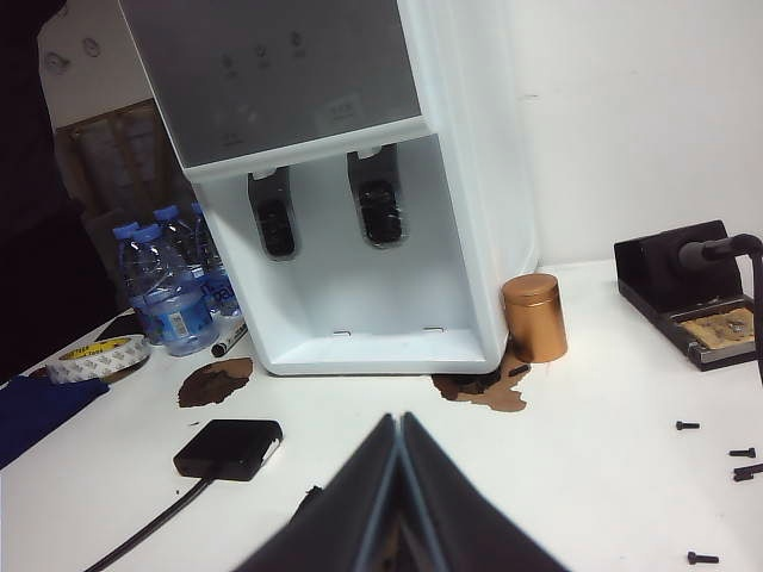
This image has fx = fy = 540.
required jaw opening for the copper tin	4 centimetres.
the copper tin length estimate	8 centimetres.
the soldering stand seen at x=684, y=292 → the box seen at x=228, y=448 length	39 centimetres.
